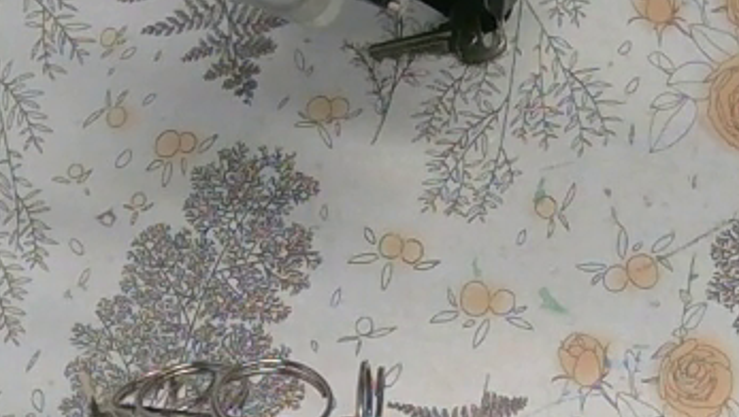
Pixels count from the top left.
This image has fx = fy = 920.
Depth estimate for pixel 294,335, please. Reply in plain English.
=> In camera coordinates, pixel 294,335 has a depth of 33 cm.
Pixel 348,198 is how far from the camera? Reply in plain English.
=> From the viewpoint of this photo, pixel 348,198 is 35 cm away.
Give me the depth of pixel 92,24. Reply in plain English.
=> Pixel 92,24 lies at roughly 38 cm from the camera.
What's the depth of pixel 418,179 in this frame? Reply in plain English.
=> The scene depth at pixel 418,179 is 35 cm.
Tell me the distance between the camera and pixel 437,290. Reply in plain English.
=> The camera's distance to pixel 437,290 comes out to 33 cm.
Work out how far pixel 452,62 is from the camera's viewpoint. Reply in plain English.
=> Pixel 452,62 appears at a camera distance of 36 cm.
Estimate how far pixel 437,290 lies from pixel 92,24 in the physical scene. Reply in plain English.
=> Measured in 3D, the distance from pixel 92,24 to pixel 437,290 is 18 cm.
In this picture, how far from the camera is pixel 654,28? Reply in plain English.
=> The z-distance from the camera to pixel 654,28 is 36 cm.
